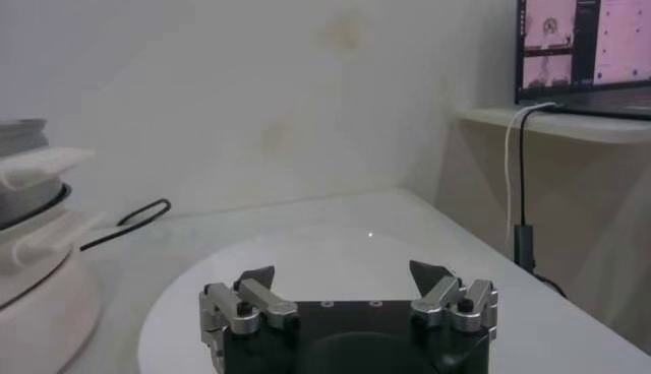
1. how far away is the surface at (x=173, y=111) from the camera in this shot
Approximately 0.614 meters.
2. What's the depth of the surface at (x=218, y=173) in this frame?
Approximately 0.661 meters.
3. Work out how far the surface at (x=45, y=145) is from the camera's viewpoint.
Approximately 0.319 meters.
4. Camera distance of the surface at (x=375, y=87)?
Approximately 0.676 meters.
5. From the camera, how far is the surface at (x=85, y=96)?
Approximately 0.583 meters.
